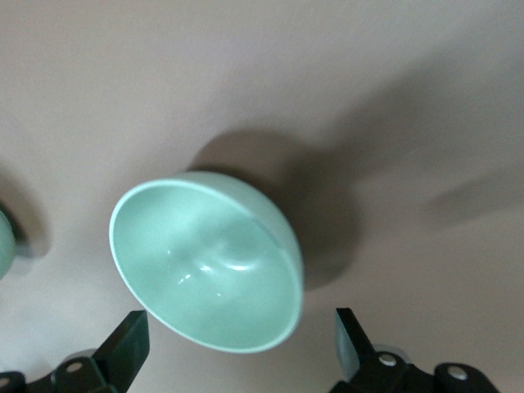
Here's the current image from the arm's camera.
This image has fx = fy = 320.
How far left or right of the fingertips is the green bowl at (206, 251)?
About 3.1 centimetres to the left.
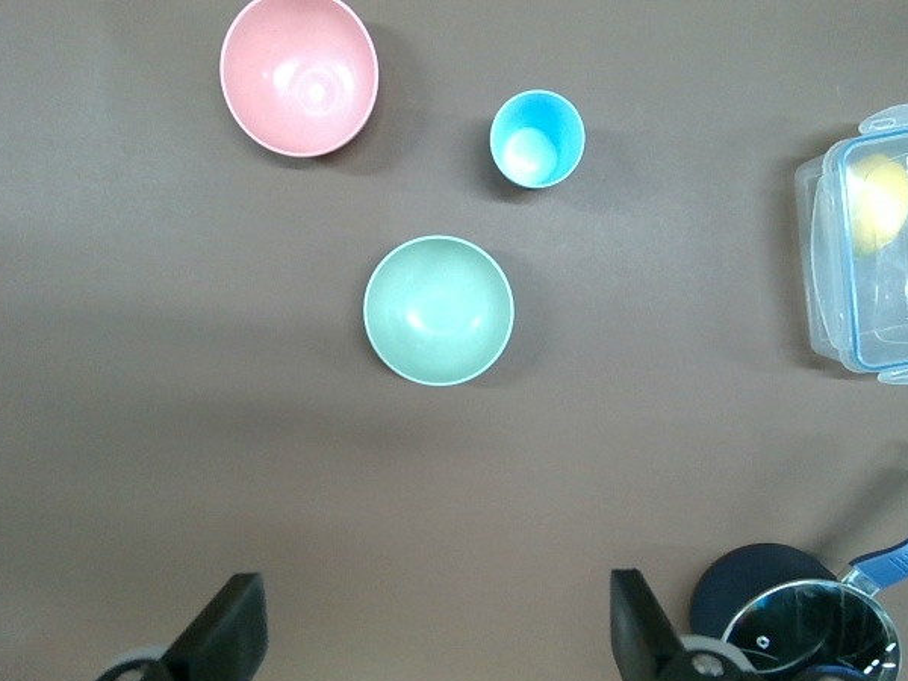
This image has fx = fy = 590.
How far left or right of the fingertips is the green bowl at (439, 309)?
About 2.4 centimetres to the left.
